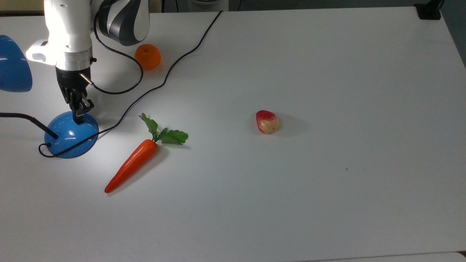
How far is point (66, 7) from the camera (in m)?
0.63
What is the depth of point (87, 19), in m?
0.68
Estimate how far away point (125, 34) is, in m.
0.71
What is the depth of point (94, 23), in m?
0.72
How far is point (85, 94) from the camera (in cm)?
79.0
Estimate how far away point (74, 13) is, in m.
0.64
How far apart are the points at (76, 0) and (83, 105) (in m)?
0.26
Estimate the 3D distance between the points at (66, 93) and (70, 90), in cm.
1.1
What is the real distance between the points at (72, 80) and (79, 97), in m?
0.05
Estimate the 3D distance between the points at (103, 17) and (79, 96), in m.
0.20
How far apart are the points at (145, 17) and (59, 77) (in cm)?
24.1
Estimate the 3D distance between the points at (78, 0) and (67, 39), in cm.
8.6
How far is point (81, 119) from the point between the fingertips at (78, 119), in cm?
1.7
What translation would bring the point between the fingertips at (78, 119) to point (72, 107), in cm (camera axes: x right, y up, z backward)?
0.1, 3.0, 3.7
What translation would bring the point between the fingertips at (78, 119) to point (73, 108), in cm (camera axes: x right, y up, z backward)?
0.7, 2.8, 4.2
